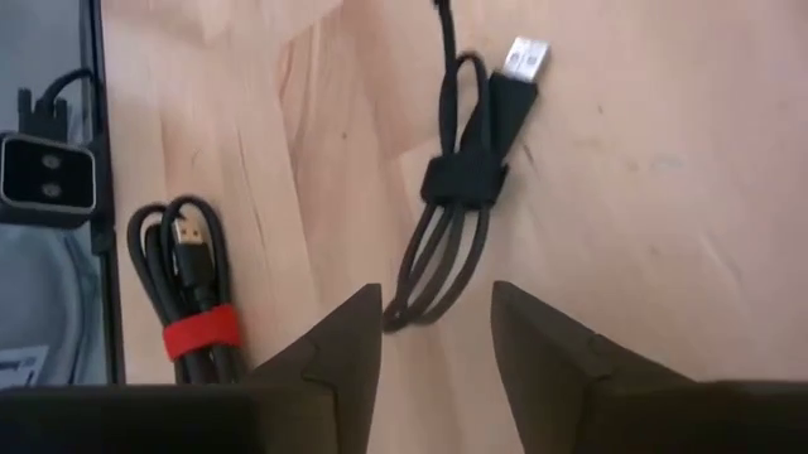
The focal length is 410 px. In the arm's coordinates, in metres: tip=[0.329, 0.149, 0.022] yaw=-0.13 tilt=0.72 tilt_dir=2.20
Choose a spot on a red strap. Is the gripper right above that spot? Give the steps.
Red strap: pixel (206, 329)
Spot straight below the gripper: (462, 297)
Gap right in the picture ≈ -0.113 m
Gap up in the picture ≈ -0.016 m
Picture right, in the arm's axes = (cos(yaw), sin(yaw)) = (cos(-0.13), sin(-0.13)) = (0.992, -0.130)
Picture up, in the arm's axes = (-sin(yaw), cos(yaw)) = (0.130, 0.992)
Move = gap right × picture right + gap up × picture up = -0.113 × (0.992, -0.130) + (-0.016) × (0.130, 0.992) = (-0.114, -0.001) m
New position = tip + move = (0.329, 0.149) + (-0.114, -0.001) = (0.215, 0.148) m
Distance to move = √((-0.114)² + (-0.001)²) = 0.114 m
Lined up (within 0.02 m)? 0.114 ≥ 0.02, so no
